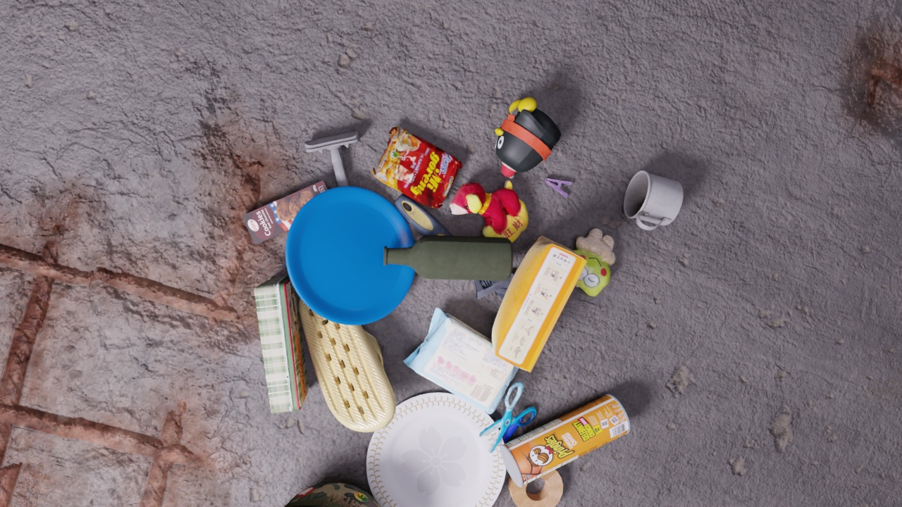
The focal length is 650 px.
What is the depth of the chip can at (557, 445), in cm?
111.1
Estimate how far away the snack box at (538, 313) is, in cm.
104.3
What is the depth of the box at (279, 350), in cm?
103.2
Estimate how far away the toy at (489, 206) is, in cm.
108.5
